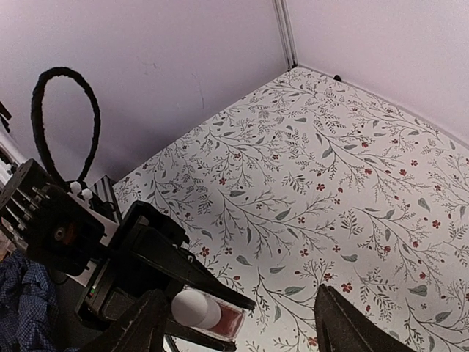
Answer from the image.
how far forward must the claw go to be level with the bottle at 228,322
In centimeters, please. Tell me briefly.
Answer: 0.8 cm in the pointing direction.
How far laterally do the gripper fingers have to travel to be aligned with the bottle at 228,322? In centimeters, please. Tell me briefly.
Answer: Maybe 0.5 cm left.
The bottle at 228,322: does the gripper go up or down in its camera picture to point straight at it? Tell me briefly.
Answer: Down, toward the bottle at 228,322.
